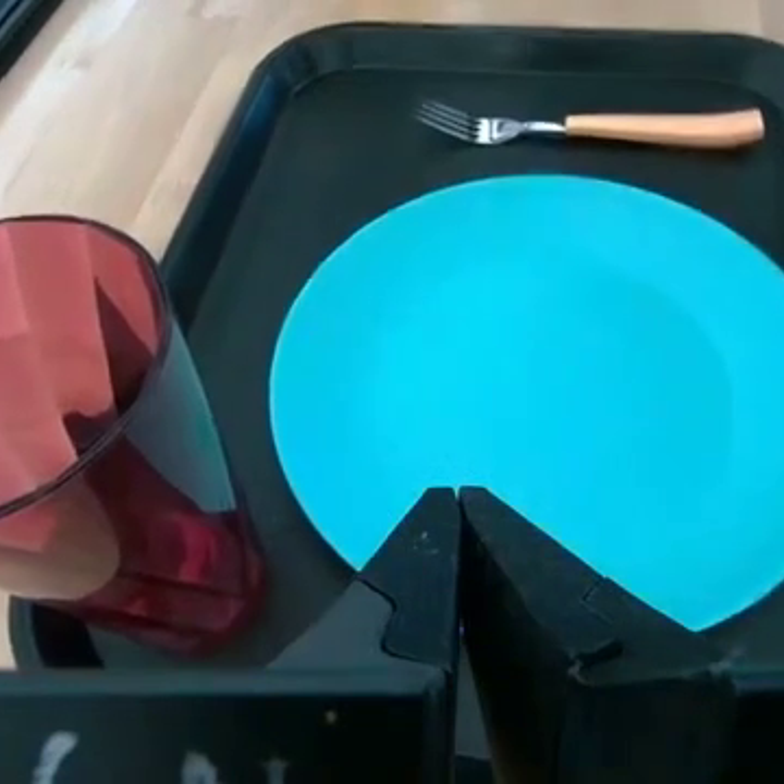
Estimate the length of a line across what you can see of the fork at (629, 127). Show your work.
Actual span ≈ 20.3 cm
Opposite edges: (418, 121), (762, 131)
Span in pixels = sqrt((762 - 418)^2 + (131 - 121)^2) = 344 px
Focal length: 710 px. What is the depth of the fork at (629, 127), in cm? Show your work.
Distance = focal length * actual span / span in pixels = 710 * 20.3 / 344 = 41.9 cm
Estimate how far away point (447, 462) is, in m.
0.31
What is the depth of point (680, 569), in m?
0.27
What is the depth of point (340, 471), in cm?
30.2
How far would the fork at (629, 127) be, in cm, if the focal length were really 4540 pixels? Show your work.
Distance = focal length * actual span / span in pixels = 4540 * 20.3 / 344 = 267.9 cm
